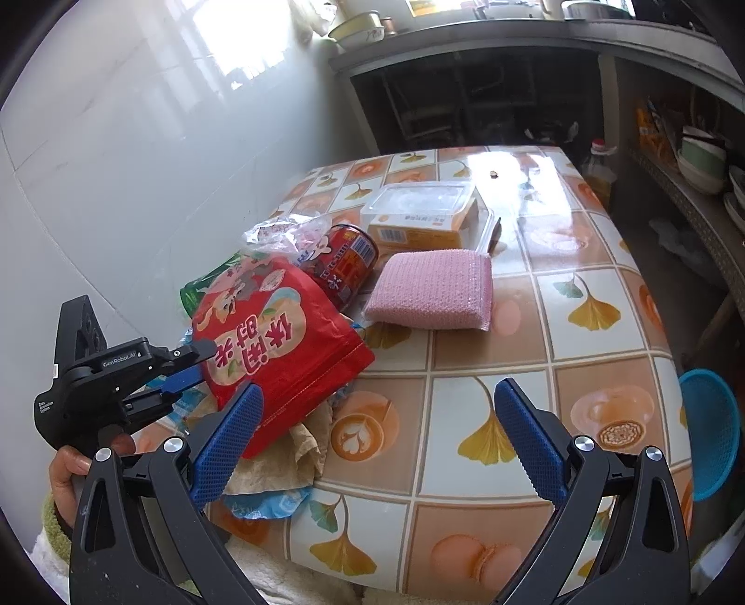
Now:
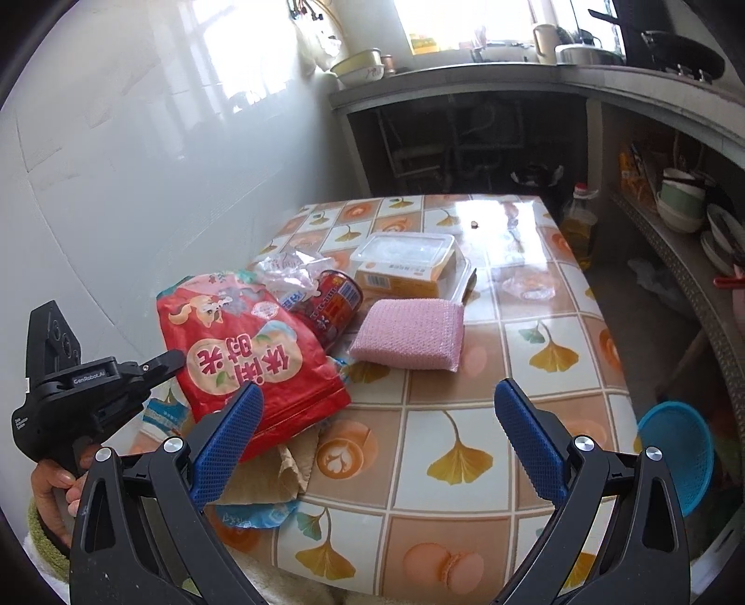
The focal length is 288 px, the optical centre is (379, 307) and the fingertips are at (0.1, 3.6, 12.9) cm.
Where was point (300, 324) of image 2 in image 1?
[308, 284]
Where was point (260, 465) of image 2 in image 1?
[269, 448]
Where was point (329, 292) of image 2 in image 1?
[340, 249]
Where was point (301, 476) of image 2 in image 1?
[317, 457]
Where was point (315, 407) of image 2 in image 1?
[327, 379]
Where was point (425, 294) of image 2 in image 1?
[447, 245]
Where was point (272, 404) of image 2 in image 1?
[279, 381]
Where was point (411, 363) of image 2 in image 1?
[435, 322]
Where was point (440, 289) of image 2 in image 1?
[462, 240]
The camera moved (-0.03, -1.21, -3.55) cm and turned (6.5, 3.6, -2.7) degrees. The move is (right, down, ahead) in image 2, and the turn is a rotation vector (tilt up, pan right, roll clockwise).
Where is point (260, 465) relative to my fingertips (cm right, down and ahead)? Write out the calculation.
Match in image 1: (269, 448)
Lens distortion: too large to triangulate
Depth ≈ 21.0 cm
Right of the camera ≈ -10.6 cm
Down from the camera ≈ 13.9 cm
From the fingertips = (right, down, depth) − fingertips = (-10.6, 13.9, 21.0) − (0.1, 3.6, 12.9) = (-10.7, 10.3, 8.1) cm
Would closing now pinch that exact spot? no
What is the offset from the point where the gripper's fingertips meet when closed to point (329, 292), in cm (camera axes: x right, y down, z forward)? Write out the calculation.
Match in image 1: (340, 249)
Lens distortion: too large to triangulate
Depth ≈ 31.0 cm
Right of the camera = (x − centre x) × depth ÷ focal length = (329 − 379) × 31.0 ÷ 288 = -5.4 cm
Down from the camera = (y − centre y) × depth ÷ focal length = (292 − 307) × 31.0 ÷ 288 = -1.6 cm
From the fingertips = (right, down, depth) − fingertips = (-5.4, -1.6, 31.0) − (0.1, 3.6, 12.9) = (-5.5, -5.2, 18.1) cm
Would closing now pinch that exact spot? no
